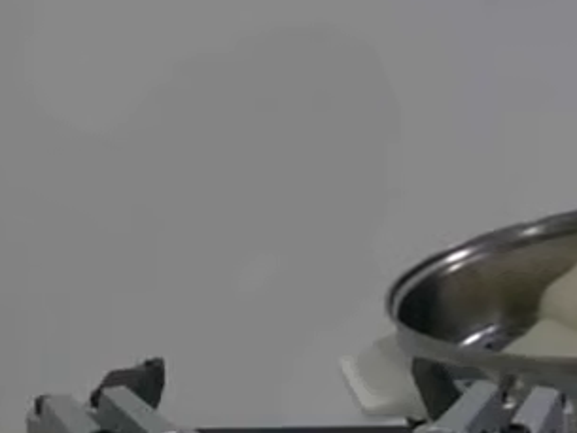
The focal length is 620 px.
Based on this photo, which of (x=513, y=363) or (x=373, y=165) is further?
(x=373, y=165)

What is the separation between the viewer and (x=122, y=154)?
648mm

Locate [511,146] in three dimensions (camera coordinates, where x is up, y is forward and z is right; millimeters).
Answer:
(77, 696, 244)

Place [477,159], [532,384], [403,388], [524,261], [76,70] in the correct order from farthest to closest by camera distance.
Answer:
[477,159]
[76,70]
[524,261]
[403,388]
[532,384]

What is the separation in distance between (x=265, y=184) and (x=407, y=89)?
18.2 centimetres

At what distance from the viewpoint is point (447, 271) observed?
476 millimetres

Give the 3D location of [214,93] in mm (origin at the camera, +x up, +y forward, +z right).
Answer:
(128, 650, -78)

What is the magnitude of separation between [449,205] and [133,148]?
34.9 centimetres

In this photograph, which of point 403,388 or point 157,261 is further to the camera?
point 157,261

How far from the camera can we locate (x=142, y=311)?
2.203ft

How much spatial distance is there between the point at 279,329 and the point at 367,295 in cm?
10.6

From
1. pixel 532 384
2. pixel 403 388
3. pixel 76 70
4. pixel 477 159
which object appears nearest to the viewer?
pixel 532 384

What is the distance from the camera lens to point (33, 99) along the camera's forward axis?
63.0cm

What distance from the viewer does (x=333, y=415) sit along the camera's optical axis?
2.337 feet

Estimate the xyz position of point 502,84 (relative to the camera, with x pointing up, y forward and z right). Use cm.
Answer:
(14.3, 68.4, 23.0)

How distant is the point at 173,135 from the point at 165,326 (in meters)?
0.208

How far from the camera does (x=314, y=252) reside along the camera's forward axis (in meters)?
0.686

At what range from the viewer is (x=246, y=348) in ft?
2.267

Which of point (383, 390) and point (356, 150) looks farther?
point (356, 150)

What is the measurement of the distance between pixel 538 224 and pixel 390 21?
0.278 m

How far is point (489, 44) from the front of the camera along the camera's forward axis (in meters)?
0.676

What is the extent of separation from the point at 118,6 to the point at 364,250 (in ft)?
1.199

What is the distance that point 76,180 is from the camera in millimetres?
646
